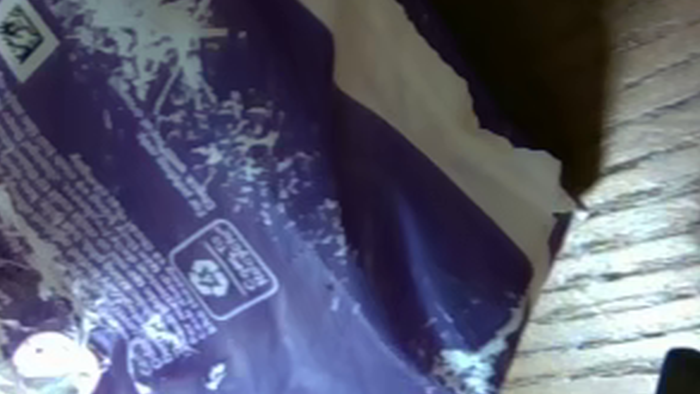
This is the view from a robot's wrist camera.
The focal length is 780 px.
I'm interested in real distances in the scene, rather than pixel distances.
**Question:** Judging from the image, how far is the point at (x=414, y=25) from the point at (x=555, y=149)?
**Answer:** Best guess: 31 millimeters.

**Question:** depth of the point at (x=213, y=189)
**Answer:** Somewhere near 80 millimeters.

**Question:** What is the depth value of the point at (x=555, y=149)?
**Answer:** Around 120 millimeters.

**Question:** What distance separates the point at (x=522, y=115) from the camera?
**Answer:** That's 120 millimeters.

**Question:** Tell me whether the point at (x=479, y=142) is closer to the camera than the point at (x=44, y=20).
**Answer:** nope

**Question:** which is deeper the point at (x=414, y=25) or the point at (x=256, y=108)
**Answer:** The more distant is the point at (x=414, y=25).

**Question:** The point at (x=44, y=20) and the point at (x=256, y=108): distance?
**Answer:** Around 25 millimeters.

